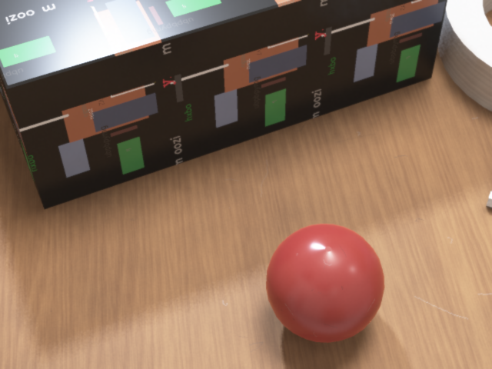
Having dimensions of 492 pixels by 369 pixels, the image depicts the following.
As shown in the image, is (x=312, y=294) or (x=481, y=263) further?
(x=481, y=263)

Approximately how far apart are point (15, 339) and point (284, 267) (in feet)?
0.350

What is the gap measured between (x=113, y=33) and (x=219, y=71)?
46mm

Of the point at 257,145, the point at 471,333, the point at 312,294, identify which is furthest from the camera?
the point at 257,145

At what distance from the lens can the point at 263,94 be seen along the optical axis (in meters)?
0.377

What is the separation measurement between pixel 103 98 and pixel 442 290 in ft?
0.493

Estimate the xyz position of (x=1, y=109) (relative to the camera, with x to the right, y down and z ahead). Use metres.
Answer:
(-0.112, -0.034, 0.410)

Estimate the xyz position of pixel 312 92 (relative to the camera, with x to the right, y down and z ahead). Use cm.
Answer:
(2.9, -4.0, 38.9)

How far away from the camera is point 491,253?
0.357 m

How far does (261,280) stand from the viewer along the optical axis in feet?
1.149

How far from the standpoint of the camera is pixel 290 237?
0.320 metres

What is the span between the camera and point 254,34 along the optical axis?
349mm

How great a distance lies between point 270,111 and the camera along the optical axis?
0.387 meters

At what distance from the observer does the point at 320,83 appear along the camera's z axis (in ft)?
1.270

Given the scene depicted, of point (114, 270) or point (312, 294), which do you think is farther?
point (114, 270)

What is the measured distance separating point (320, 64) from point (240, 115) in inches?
1.58

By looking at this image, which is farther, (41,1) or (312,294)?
(41,1)

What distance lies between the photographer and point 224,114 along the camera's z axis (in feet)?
1.234

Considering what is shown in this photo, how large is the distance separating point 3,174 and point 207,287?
4.23 inches

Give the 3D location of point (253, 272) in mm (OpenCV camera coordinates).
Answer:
(3, 35, 352)

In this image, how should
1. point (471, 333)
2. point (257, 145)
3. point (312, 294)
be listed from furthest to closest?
point (257, 145)
point (471, 333)
point (312, 294)

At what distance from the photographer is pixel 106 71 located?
330 millimetres
